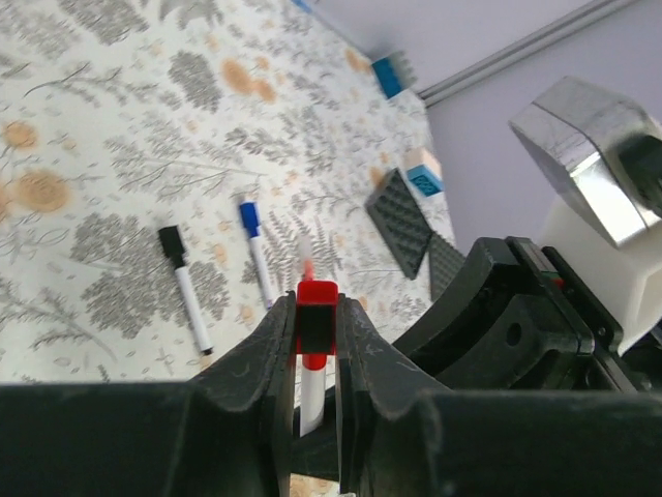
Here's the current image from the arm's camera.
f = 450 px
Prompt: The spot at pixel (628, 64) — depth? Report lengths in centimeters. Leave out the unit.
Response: 73.0

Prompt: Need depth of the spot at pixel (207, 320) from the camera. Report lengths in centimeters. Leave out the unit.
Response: 35.9

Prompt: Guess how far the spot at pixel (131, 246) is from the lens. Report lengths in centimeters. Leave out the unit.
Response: 32.5

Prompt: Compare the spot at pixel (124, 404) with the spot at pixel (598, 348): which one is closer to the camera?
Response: spot at pixel (124, 404)

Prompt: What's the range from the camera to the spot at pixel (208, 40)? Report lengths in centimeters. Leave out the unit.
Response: 45.3

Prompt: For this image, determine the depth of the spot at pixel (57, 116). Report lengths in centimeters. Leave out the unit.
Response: 30.8

